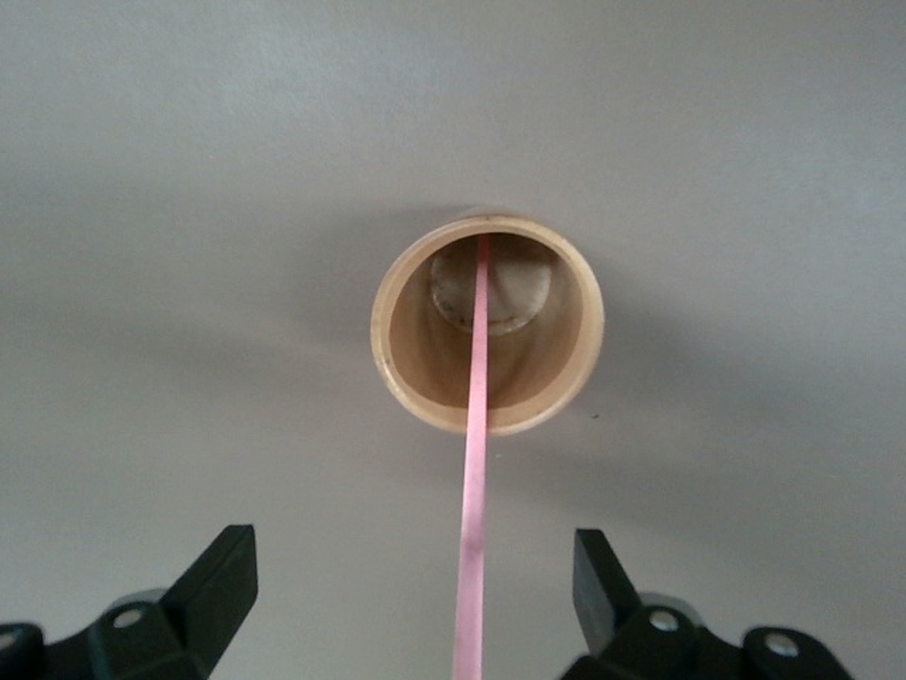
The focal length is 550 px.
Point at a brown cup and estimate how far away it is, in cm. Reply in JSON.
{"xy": [542, 325], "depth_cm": 28.7}
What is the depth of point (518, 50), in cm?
28.6
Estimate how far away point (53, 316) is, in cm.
34.1
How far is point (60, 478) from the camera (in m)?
0.37
